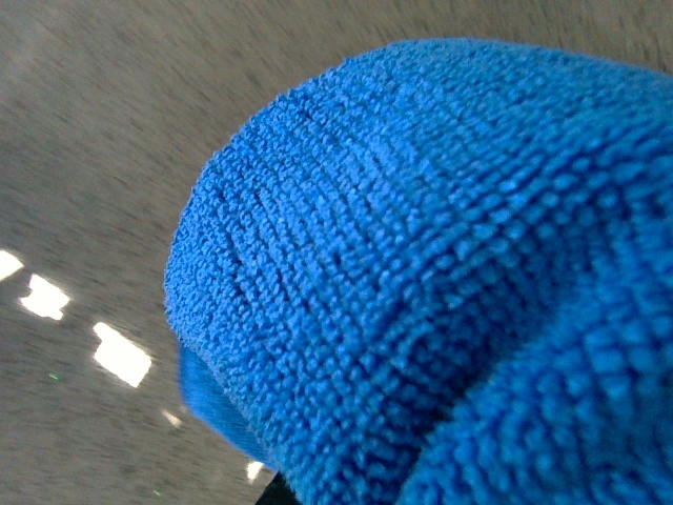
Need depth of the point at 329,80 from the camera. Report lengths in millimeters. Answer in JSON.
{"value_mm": 82}
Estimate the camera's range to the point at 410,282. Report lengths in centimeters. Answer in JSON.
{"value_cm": 6.0}
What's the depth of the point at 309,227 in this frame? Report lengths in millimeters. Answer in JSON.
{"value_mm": 68}
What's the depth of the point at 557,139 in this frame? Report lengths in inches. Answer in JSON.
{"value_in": 2.3}
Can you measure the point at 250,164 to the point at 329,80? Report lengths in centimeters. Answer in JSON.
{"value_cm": 2.3}
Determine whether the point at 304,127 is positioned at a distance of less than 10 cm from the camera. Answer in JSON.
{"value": true}
